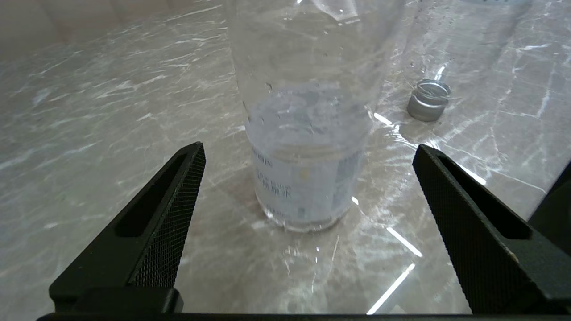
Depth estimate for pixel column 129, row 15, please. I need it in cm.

Approximately 40.2 centimetres.

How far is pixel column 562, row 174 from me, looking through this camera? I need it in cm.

Approximately 23.4 centimetres.

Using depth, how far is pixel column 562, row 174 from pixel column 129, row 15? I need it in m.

Approximately 0.524 metres.

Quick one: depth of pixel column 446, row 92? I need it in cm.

Approximately 26.3 centimetres.

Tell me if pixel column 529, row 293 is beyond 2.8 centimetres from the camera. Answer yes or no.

Yes.

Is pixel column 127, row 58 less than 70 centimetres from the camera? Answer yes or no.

Yes.

